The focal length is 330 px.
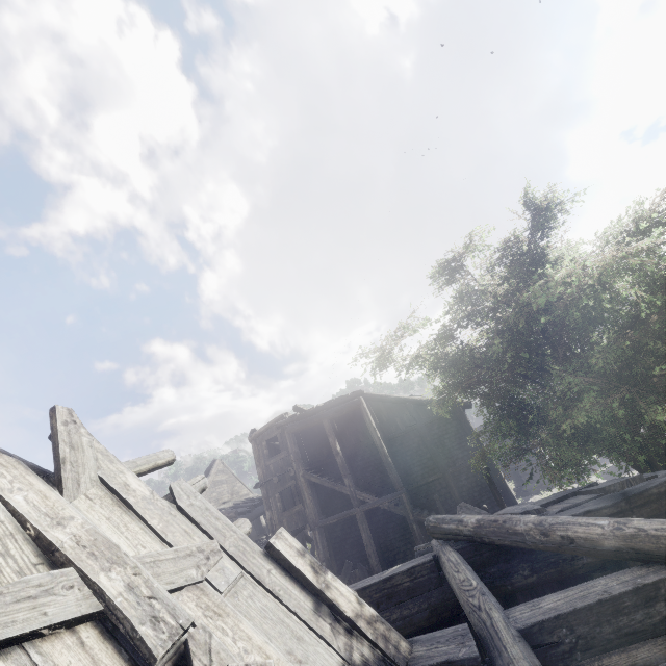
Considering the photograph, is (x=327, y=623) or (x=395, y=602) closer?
(x=327, y=623)

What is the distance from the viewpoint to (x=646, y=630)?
3.25 metres

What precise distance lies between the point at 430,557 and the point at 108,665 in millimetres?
5087

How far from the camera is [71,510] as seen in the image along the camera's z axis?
2916 millimetres

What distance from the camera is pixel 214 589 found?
9.84 feet

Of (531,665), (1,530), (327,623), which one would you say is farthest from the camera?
(327,623)

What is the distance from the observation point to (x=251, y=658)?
2607mm

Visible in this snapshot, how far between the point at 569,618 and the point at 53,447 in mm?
5442

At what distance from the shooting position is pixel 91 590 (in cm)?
240

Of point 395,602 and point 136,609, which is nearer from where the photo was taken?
point 136,609

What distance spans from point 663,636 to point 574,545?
3.59 feet

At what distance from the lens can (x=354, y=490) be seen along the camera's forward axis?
1709 centimetres

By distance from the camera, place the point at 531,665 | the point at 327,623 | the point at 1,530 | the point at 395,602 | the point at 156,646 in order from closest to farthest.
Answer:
1. the point at 156,646
2. the point at 1,530
3. the point at 531,665
4. the point at 327,623
5. the point at 395,602

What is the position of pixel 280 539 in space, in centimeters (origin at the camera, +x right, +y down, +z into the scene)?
(-61, 240, 387)

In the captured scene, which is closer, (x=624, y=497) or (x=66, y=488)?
(x=66, y=488)

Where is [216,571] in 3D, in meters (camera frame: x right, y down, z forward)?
(-1.10, 2.26, 3.15)

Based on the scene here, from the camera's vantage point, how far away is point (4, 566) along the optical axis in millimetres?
2309

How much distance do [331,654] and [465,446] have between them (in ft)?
58.8

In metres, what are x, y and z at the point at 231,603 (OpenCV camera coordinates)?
(-0.91, 2.41, 2.97)

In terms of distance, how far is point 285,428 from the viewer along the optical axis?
745 inches

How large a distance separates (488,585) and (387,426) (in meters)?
14.8

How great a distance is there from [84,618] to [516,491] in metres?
31.6

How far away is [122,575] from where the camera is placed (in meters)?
2.57
